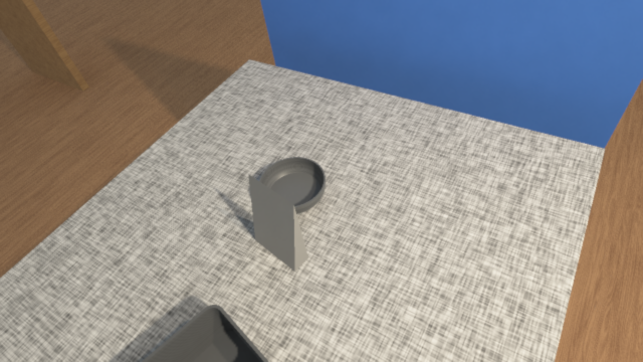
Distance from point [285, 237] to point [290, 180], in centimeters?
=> approx. 11.3 centimetres
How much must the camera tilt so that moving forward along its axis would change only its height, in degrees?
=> approx. 42 degrees
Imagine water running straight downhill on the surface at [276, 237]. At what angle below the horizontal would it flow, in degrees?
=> approx. 77 degrees
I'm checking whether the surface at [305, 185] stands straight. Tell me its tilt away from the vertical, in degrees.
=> approx. 90 degrees
